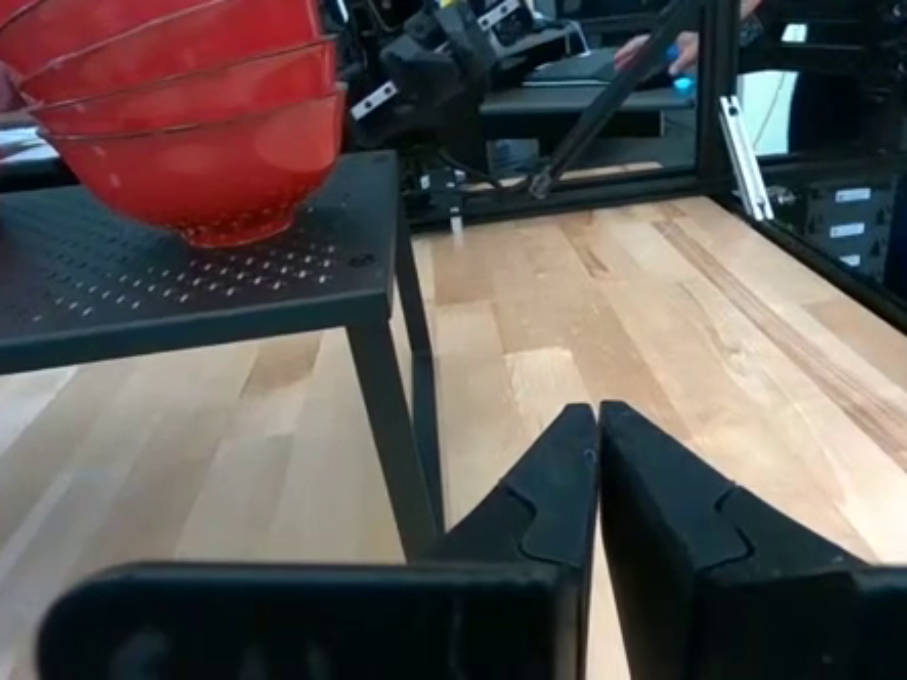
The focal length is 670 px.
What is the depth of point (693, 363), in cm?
45.8
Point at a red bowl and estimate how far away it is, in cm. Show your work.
Location: (261, 21)
Endpoints: (23, 82), (315, 7)
Size in the image = √((315 − 23)² + (82 − 7)²) = 301 px
Real size ≈ 10.4 cm
Distance = focal length × real size ÷ size in the image = 670 × 10.4 ÷ 301 = 23.1 cm
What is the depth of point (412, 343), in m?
0.480
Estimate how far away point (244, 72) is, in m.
0.237
